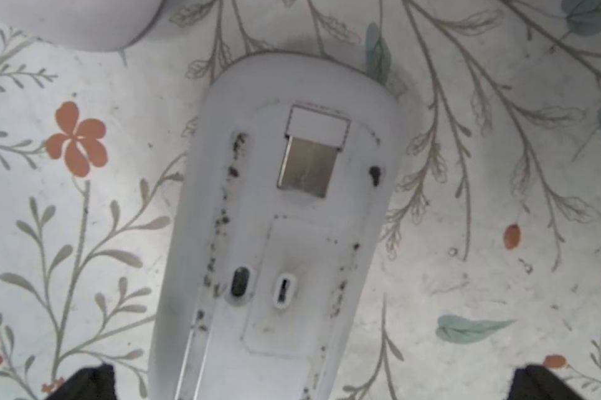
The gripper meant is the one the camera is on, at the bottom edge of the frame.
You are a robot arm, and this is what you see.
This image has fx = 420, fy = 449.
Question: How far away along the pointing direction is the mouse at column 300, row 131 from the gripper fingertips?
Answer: 3.3 cm.

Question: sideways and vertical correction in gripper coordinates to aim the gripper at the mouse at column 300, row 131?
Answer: Left: 0.1 cm / up: 4.5 cm.

